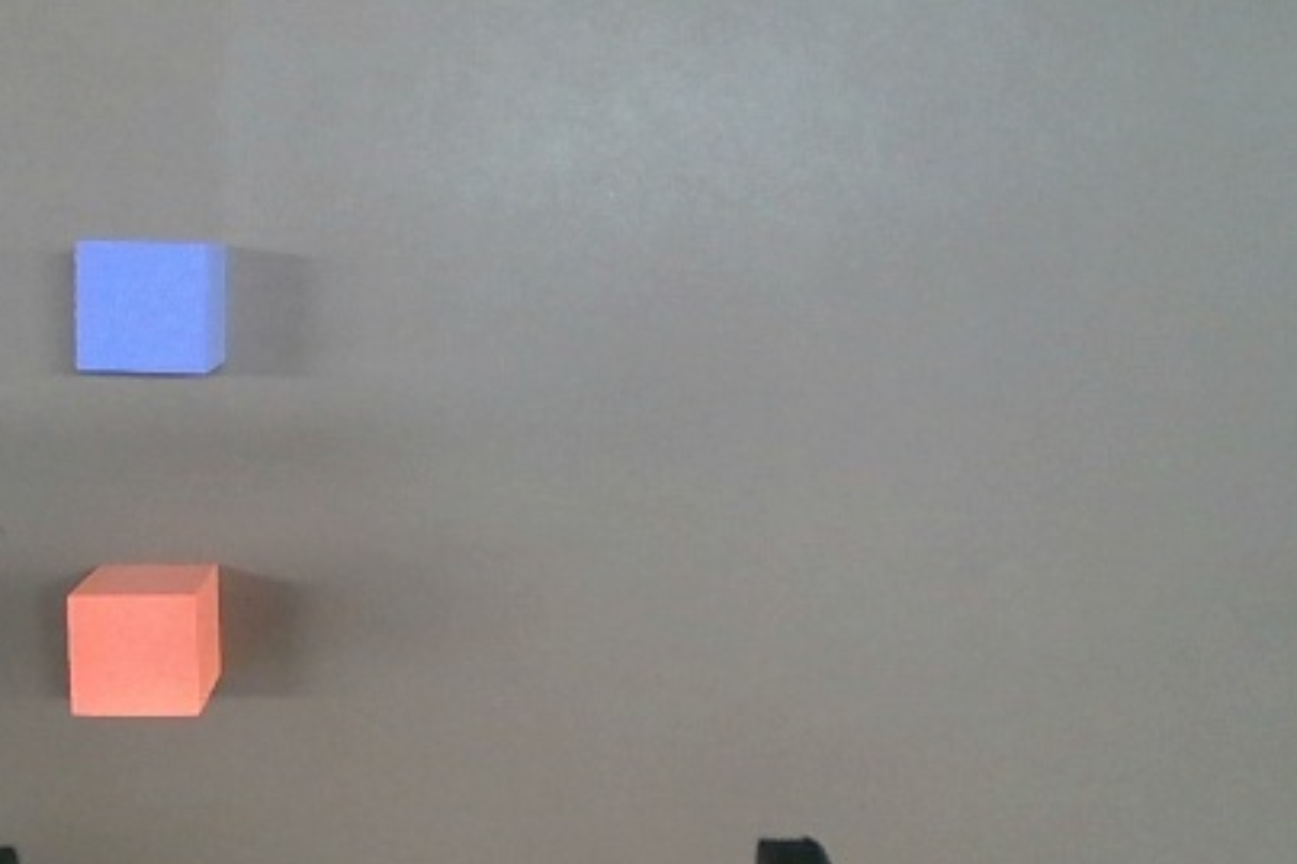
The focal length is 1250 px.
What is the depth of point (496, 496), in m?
0.66
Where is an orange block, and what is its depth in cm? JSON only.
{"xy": [142, 637], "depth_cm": 59.2}
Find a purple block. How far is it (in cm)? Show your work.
Position in the image: (149, 306)
Endpoints: (150, 242), (150, 374)
Apparent span = 374 - 242 = 132 px
Real span ≈ 6.1 cm
Depth = focal length * real span / apparent span = 1250 * 6.1 / 132 = 57.8 cm
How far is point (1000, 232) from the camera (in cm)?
63.9
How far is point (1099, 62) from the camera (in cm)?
62.7
